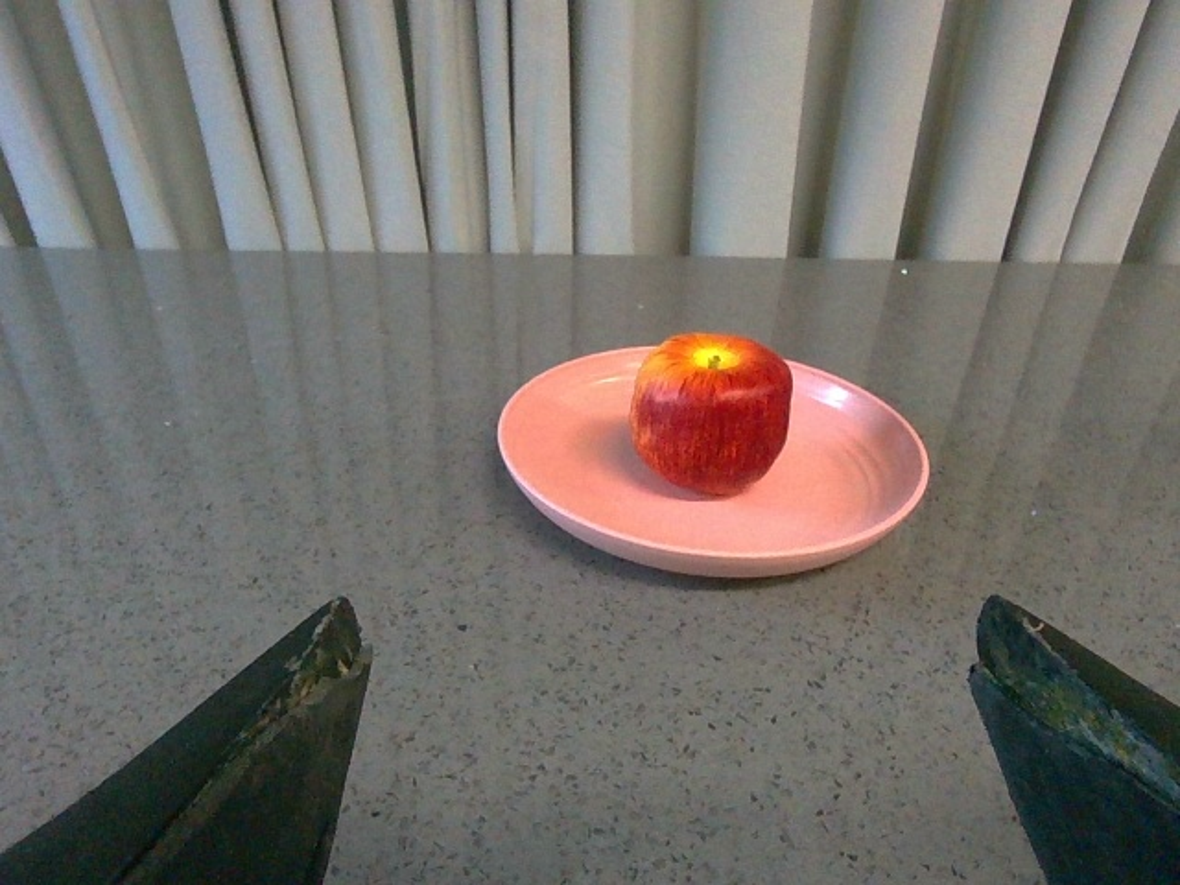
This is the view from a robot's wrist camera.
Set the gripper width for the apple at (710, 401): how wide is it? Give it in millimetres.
67 mm.
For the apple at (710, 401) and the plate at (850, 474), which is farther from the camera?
The plate.
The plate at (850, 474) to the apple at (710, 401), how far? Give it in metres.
0.097 m.
